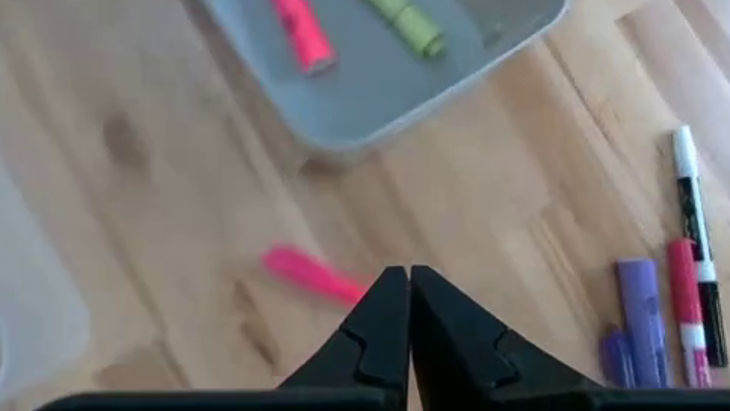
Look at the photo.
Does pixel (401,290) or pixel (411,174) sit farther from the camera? Pixel (411,174)
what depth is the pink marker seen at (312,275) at Approximately 0.255 m
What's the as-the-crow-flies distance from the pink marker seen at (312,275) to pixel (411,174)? Approximately 0.079 m
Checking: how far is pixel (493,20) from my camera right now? Approximately 0.265 m
